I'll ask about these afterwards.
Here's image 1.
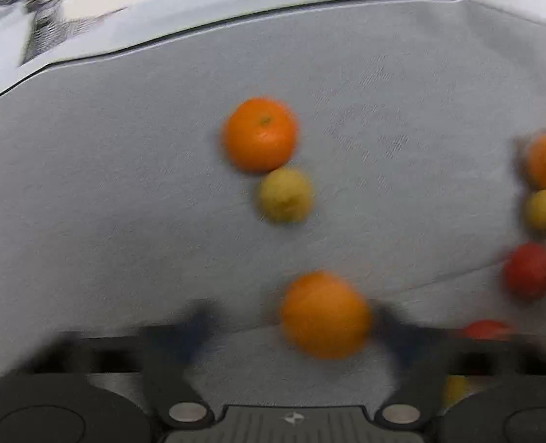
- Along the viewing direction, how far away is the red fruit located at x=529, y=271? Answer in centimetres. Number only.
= 14.5
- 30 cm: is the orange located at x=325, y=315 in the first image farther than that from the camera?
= no
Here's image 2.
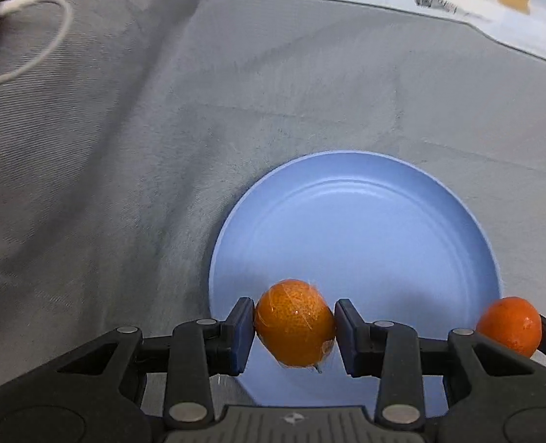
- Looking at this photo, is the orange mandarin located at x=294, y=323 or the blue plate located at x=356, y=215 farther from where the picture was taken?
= blue plate
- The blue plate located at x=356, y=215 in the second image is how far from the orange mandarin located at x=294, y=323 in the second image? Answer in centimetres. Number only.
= 13.3
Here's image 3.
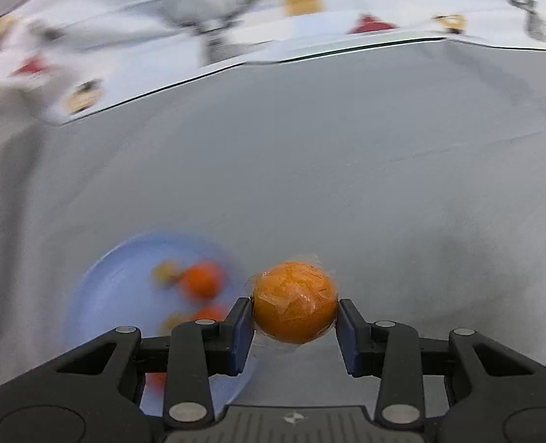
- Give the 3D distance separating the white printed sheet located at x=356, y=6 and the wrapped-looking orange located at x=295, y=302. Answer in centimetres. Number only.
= 56.3
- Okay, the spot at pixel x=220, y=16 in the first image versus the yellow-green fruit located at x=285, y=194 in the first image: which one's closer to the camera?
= yellow-green fruit located at x=285, y=194 in the first image
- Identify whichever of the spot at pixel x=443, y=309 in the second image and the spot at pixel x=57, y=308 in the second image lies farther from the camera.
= spot at pixel x=443, y=309 in the second image
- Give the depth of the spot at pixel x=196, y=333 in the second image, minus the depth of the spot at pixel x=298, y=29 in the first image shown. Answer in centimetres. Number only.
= -11.6
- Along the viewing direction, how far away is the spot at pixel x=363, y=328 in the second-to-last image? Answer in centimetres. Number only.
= 10.6
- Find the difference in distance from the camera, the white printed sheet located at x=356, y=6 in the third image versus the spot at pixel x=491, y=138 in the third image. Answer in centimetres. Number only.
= 12.5
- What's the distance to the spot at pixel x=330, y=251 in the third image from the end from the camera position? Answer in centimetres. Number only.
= 16.5
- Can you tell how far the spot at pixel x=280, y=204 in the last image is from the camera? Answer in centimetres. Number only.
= 37.9
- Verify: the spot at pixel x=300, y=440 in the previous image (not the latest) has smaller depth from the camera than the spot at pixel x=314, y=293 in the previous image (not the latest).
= yes
